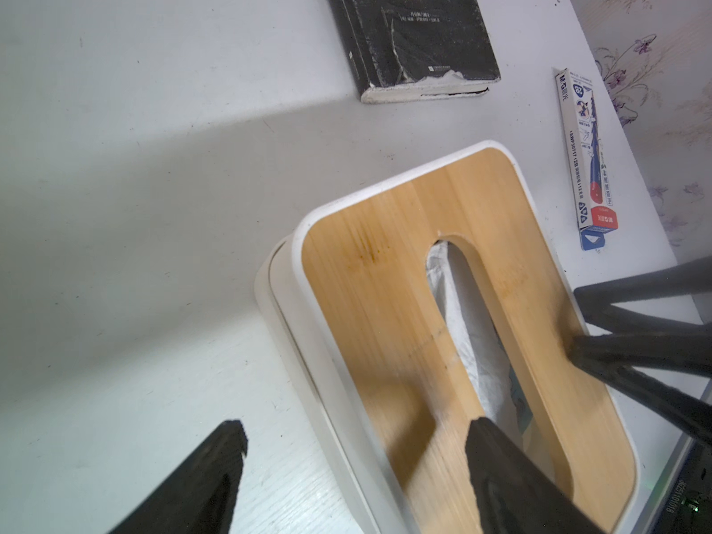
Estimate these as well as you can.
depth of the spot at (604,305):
14.7 centimeters.
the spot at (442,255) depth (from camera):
12.9 centimeters.
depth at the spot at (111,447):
14.9 centimeters.
